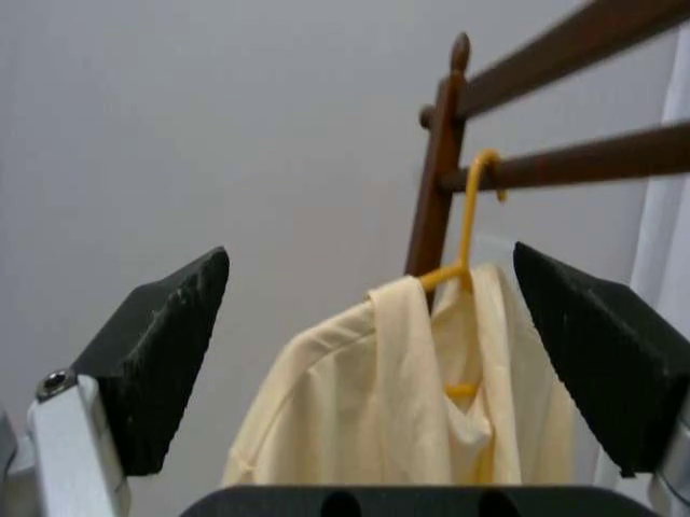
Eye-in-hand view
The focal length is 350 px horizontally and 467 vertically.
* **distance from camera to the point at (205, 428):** 572 mm.
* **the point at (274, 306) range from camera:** 561 mm.
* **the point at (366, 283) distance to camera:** 576 mm.
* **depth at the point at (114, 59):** 539 mm.
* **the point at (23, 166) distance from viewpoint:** 533 mm.
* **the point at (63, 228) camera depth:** 541 mm.
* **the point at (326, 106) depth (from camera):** 557 mm.
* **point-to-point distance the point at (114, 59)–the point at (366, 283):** 469 mm.
